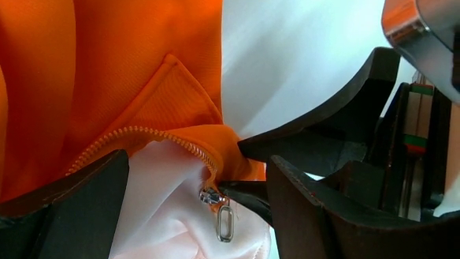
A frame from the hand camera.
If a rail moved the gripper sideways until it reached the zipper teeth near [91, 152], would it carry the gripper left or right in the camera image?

left

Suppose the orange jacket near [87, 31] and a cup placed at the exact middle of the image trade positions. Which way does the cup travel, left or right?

left

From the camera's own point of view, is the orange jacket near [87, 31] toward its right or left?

left

